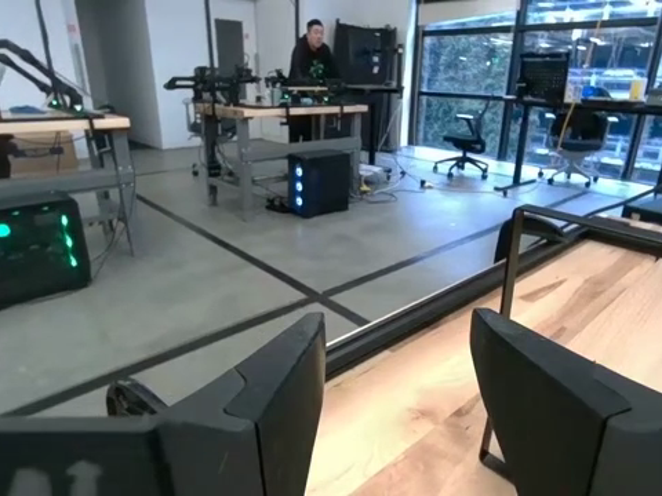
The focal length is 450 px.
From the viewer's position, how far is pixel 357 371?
0.382m

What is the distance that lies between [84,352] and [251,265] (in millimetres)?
888

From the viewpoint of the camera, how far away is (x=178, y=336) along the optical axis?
1719 millimetres

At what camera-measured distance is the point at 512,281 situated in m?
0.255

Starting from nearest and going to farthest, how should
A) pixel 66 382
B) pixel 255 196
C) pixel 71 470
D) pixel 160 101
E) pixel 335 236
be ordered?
pixel 71 470
pixel 66 382
pixel 335 236
pixel 255 196
pixel 160 101

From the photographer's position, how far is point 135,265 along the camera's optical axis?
2.337 meters

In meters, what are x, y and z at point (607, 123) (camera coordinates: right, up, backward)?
(2.163, 0.976, -3.362)

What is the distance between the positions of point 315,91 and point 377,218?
967mm

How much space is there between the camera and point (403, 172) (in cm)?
411.5

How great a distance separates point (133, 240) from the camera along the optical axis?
96.54 inches

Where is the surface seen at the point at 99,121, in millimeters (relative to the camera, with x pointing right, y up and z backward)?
(-1030, 564, -2049)

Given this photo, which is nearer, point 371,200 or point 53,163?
point 53,163

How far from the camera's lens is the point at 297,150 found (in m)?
2.983

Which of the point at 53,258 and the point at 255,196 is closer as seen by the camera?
the point at 53,258

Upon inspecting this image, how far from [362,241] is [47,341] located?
1.603 meters

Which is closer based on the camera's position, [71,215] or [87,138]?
[71,215]

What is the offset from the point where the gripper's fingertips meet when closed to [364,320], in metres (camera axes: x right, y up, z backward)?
(0.124, -0.274, -1.700)

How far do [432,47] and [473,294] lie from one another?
456.4cm

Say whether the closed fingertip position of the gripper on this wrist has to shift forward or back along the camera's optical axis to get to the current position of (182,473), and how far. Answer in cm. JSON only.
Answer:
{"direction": "back", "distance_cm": 6.8}

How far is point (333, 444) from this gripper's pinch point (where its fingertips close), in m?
0.231

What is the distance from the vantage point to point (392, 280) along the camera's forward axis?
215.9cm

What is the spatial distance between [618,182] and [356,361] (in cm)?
404.3

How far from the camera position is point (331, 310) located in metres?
1.886

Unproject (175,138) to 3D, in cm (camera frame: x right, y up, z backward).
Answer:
(-164.8, 117.0, -486.6)

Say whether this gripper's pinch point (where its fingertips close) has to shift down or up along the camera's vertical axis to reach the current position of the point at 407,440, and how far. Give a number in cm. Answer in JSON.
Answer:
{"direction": "down", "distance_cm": 11.6}

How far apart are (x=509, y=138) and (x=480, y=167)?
41.6 cm

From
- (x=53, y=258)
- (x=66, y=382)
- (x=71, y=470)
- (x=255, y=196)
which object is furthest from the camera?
(x=255, y=196)
